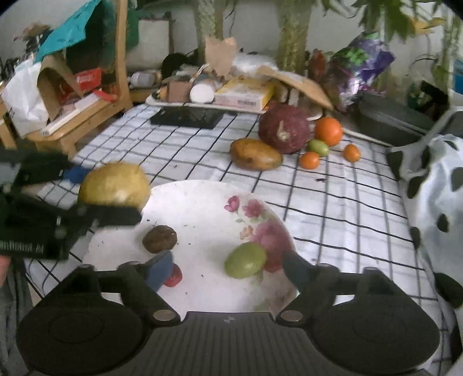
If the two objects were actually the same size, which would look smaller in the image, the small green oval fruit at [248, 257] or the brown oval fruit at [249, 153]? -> The brown oval fruit
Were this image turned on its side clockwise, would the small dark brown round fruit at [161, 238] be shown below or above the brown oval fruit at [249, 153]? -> Above
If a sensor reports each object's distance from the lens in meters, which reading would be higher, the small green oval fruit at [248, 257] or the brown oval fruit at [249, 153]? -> The brown oval fruit
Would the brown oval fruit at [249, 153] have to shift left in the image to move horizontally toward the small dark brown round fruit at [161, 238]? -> Yes
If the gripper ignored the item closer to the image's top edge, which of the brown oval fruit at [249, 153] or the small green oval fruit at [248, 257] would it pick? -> The small green oval fruit
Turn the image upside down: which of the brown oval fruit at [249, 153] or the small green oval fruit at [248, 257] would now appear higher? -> The small green oval fruit
